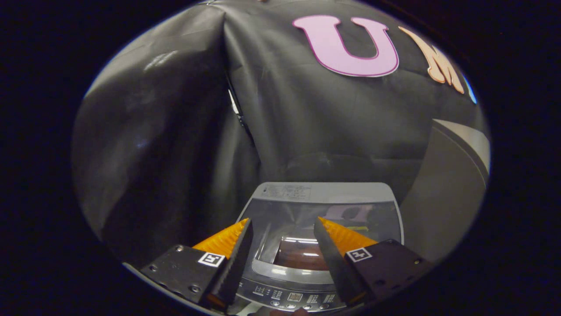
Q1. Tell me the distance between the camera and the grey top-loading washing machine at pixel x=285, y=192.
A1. 34.7 centimeters

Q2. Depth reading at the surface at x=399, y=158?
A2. 30.9 centimeters

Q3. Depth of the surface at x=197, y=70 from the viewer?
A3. 20.3 centimeters

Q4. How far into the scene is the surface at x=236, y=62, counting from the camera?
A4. 25.3 centimeters

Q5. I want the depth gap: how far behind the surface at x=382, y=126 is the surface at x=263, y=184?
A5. 10.4 centimeters

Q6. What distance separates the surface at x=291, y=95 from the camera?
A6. 31.4 centimeters

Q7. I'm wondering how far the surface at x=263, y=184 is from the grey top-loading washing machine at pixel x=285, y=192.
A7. 7.4 centimeters

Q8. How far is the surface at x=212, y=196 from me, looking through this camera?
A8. 32.1 centimeters

